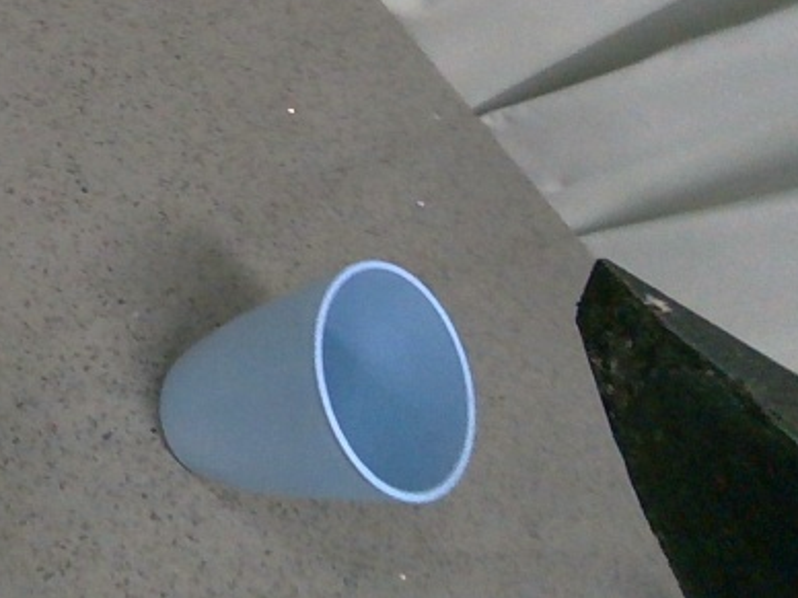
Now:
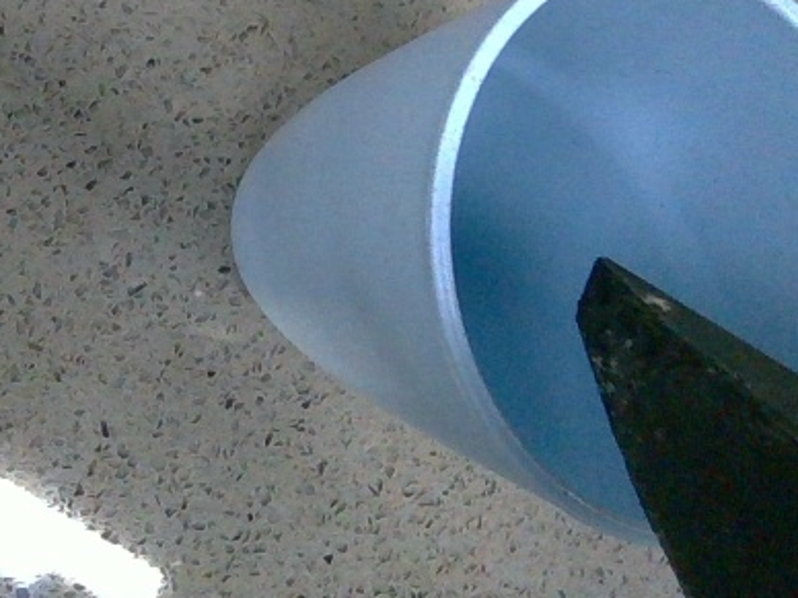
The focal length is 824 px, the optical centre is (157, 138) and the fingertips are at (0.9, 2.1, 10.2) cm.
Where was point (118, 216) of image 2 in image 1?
[99, 389]
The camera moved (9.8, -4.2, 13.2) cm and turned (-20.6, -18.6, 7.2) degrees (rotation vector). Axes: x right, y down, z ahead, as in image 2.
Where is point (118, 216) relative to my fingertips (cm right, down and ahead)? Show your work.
Same point in image 1: (99, 389)
Lens distortion: small
Without the rotation = (99, 389) rotated by (20.6, 18.6, -7.2) degrees = (384, 75)
Disparity in x = 384 - 118 = 266 px
Pixels from centre = 384 - 157 = 227 px
Depth = (focal length * move right - pixels from centre * move ahead) / disparity = (824 * 9.8 - 227 * 13.2) / 266 = (8075.2 - 2996.4) / 266 = 5078.8 / 266 = 19.1 cm
Right of the camera = (x - centre x) * depth / focal length = (118 - 157) * 19.1 / 824 = -0.9 cm
Down from the camera = (y - centre y) * depth / focal length = (216 - 138) * 19.1 / 824 = 1.8 cm
From the fingertips = (right, down, depth) - fingertips = (-0.9, 1.8, 19.1) - (0.9, 2.1, 10.2) = (-1.8, -0.3, 8.9) cm
Would closing now pinch that exact spot? no
